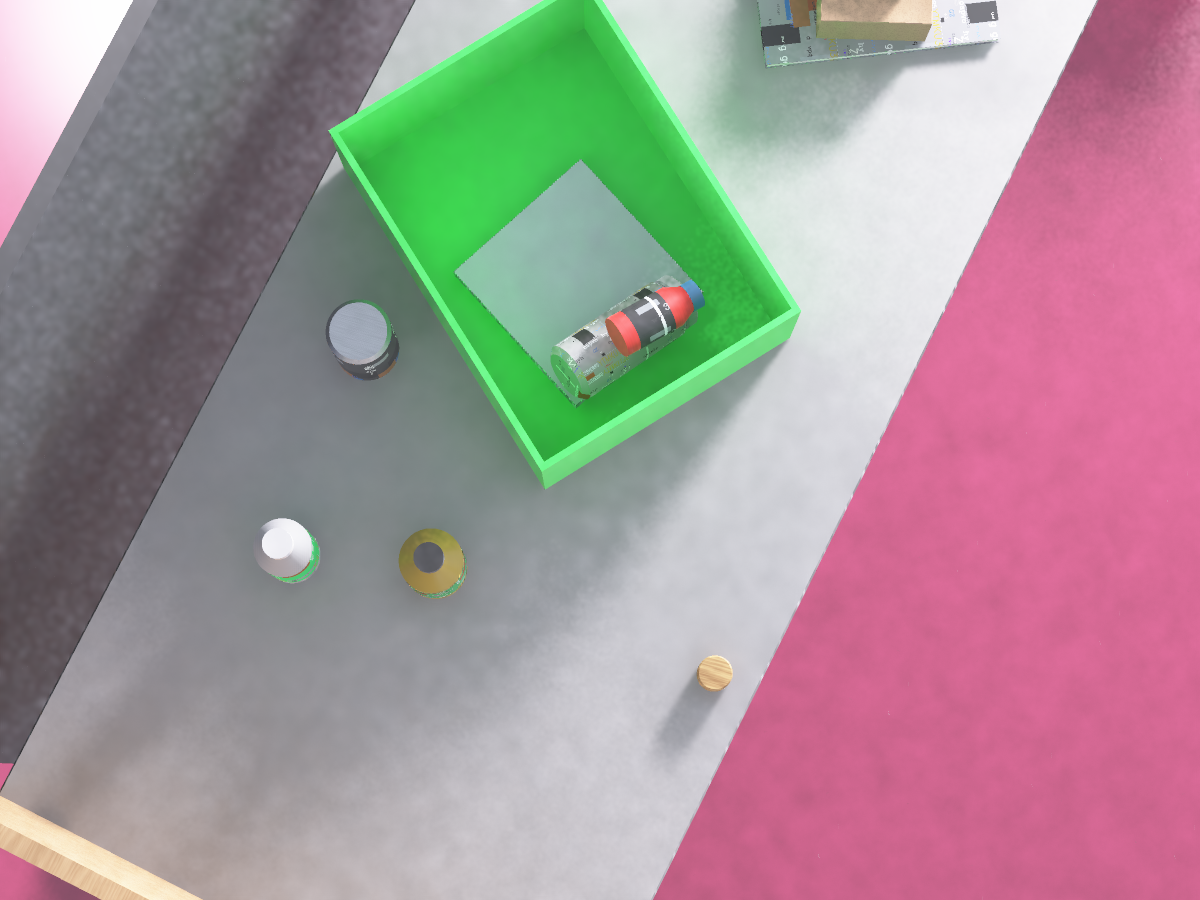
Measured from the camera, the surface at 273,253 sits behind the cylinder at 714,673 by 0.72 metres.
The vector from the bottle at 286,550 to the cylinder at 714,673 has a length of 0.45 metres.
From the viewpoint of this photo, the bottle at 286,550 is 2.82 metres away.
In camera coordinates, the box at 564,265 has a depth of 2.98 metres.
The vector from the surface at 630,104 to the box at 564,265 has a length of 0.19 metres.
The surface at 331,222 and the surface at 273,253 sit about 0.64 metres from each other.
